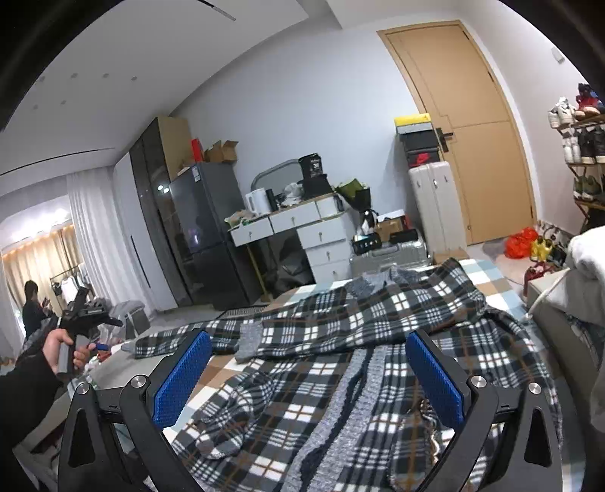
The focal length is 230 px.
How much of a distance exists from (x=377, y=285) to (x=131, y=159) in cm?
312.3

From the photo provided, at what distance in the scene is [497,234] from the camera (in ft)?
4.788

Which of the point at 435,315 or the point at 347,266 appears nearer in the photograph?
the point at 435,315

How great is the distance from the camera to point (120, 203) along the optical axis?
2.358m

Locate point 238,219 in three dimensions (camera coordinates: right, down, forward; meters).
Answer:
(-0.587, -0.350, 1.819)

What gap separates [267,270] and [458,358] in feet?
6.438

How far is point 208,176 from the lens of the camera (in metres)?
1.792

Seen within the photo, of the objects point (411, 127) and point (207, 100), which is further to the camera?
point (207, 100)

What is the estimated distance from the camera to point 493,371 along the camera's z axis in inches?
7.55

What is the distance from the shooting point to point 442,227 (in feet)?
4.027

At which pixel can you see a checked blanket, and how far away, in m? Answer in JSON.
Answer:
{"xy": [227, 367], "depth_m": 0.418}

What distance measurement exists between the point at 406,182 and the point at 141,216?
2.892 meters

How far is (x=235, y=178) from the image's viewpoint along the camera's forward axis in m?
2.136

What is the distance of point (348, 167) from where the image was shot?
5.758ft

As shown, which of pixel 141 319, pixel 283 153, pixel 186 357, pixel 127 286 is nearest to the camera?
pixel 186 357

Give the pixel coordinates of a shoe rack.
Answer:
[582,151]

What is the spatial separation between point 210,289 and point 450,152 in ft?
7.978

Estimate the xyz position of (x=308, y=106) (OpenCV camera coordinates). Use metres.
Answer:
(-0.015, -1.335, 1.683)

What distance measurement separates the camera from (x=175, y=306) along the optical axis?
2583 millimetres
